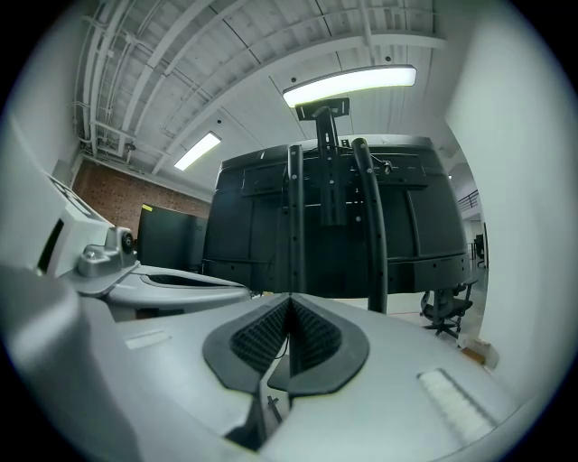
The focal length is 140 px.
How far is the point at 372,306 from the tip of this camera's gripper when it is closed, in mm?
302

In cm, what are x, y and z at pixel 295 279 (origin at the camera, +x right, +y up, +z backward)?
(1.0, -12.8, -32.8)

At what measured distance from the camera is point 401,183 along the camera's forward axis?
346mm

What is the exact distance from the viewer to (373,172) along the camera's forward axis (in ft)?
1.072

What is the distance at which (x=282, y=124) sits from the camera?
64.21 inches

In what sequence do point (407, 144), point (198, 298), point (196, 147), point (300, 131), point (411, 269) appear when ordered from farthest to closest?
point (300, 131), point (196, 147), point (407, 144), point (411, 269), point (198, 298)

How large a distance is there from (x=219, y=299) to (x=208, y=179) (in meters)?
3.665

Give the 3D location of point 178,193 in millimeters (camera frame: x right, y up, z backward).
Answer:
(-2833, 866, -2782)

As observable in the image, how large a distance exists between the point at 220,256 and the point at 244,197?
280 mm

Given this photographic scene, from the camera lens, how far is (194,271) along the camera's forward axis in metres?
0.667

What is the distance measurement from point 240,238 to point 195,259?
1.313 feet

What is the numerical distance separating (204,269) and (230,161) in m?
0.595

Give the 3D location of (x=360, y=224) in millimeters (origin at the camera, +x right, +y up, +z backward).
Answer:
(214, 12, -396)

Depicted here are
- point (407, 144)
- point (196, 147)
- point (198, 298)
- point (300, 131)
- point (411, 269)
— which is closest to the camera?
point (198, 298)

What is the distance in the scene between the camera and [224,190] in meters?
0.634

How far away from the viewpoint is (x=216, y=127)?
157.1 cm

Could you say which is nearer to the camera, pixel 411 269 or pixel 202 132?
pixel 411 269

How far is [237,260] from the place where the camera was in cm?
51.4

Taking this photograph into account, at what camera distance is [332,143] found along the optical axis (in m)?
0.423

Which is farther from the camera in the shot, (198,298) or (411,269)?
(411,269)

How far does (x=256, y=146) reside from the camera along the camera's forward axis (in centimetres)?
205.4

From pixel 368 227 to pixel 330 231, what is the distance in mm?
122

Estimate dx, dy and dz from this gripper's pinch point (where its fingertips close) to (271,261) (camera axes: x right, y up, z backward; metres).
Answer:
(-0.064, -0.064, -0.362)

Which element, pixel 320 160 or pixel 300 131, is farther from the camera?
pixel 300 131

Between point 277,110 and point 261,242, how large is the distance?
5.894ft

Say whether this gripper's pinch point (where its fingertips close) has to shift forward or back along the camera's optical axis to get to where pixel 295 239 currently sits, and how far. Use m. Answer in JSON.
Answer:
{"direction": "forward", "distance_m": 0.243}

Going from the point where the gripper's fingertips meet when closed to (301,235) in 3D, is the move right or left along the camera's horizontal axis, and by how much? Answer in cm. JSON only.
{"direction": "right", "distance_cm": 3.2}
